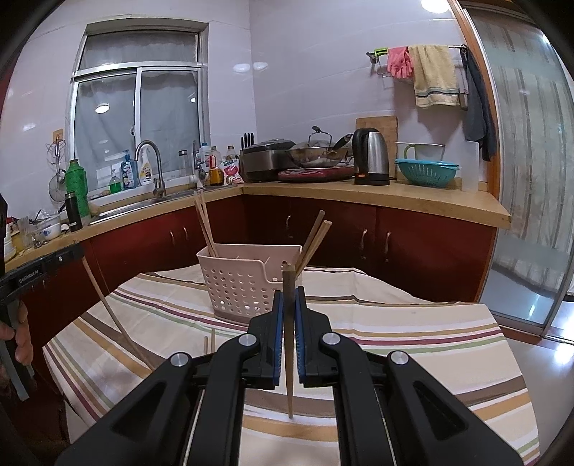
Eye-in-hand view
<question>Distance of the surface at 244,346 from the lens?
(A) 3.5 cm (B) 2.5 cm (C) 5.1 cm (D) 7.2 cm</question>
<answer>(D) 7.2 cm</answer>
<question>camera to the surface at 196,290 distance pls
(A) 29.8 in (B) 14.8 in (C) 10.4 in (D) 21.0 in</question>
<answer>(D) 21.0 in</answer>
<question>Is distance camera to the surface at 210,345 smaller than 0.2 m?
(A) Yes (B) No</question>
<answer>(B) No</answer>
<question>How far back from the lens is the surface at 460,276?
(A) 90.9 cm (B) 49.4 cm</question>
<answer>(B) 49.4 cm</answer>
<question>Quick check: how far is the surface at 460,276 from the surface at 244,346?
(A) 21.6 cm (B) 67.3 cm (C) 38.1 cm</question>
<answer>(B) 67.3 cm</answer>
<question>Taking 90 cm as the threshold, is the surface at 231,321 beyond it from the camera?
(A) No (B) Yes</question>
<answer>(A) No</answer>
